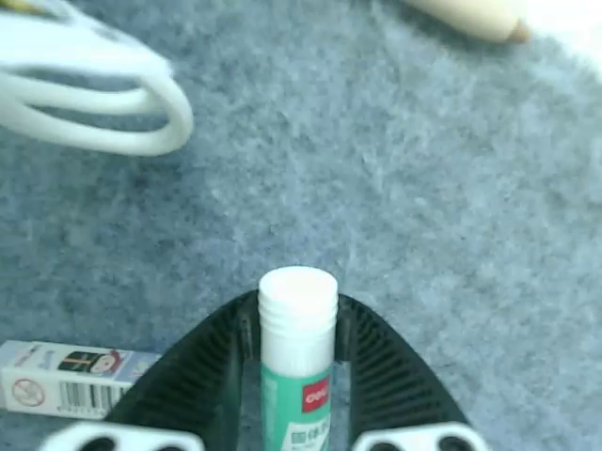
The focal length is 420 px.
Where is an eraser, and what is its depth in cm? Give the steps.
Pixel: (65, 378)
Endpoints: (73, 417), (80, 346)
Apparent size = sqrt((80 - 73)^2 + (417 - 346)^2) = 71 px
True size: about 2.1 cm
Distance = focal length * true size / apparent size = 420 * 2.1 / 71 = 12.4 cm
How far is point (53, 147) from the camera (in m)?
0.127
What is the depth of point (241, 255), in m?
0.134
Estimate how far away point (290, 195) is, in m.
0.129
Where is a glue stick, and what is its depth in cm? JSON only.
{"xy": [299, 329], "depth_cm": 11.0}
